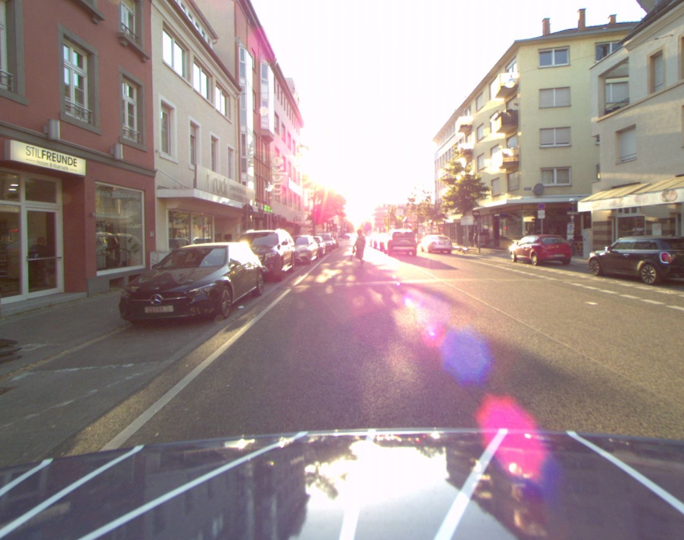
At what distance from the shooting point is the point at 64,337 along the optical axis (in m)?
7.38

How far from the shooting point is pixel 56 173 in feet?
29.8

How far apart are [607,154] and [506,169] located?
13.4 metres

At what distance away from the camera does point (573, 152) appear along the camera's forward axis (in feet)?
89.9

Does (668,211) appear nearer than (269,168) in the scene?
Yes

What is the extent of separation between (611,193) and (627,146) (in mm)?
2424

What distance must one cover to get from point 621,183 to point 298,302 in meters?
17.5

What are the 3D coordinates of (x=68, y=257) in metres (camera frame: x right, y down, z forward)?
(-6.75, -0.35, 10.28)

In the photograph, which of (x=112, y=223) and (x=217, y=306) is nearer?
(x=217, y=306)

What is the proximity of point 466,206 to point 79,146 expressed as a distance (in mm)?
26188

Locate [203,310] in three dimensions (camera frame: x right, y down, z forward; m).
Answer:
(-2.35, 0.67, 7.02)

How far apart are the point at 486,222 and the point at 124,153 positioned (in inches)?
1303

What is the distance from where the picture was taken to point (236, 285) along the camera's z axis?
8.47 meters

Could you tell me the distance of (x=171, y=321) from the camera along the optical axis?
6.90 metres

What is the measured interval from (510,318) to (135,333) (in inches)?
275

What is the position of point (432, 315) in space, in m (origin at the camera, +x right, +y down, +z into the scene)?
(1.79, 0.87, 7.53)

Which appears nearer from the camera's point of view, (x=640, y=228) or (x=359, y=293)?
(x=359, y=293)

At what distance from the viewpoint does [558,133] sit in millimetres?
27648

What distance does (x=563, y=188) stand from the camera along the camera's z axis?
91.6ft

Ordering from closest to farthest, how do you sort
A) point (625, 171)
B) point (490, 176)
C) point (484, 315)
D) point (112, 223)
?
1. point (484, 315)
2. point (112, 223)
3. point (625, 171)
4. point (490, 176)

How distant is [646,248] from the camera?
36.6 ft

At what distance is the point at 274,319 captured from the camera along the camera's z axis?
26.2 ft

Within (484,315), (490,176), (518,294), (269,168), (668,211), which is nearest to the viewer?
(484,315)
